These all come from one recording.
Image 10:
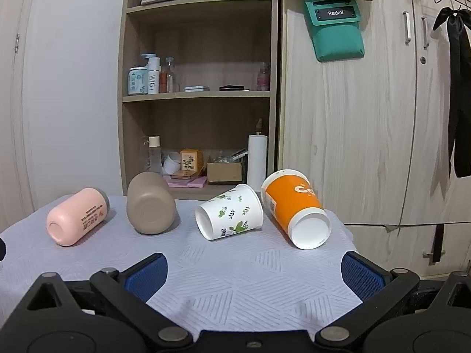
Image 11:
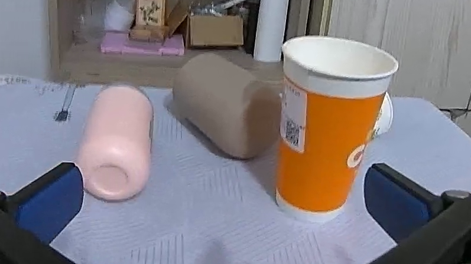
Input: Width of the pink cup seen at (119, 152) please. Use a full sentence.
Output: The true width of the pink cup seen at (119, 152) is 5.6 centimeters.
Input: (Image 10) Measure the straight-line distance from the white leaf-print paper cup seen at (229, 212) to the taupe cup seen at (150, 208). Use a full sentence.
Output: The distance separating the white leaf-print paper cup seen at (229, 212) and the taupe cup seen at (150, 208) is roughly 11.2 centimeters.
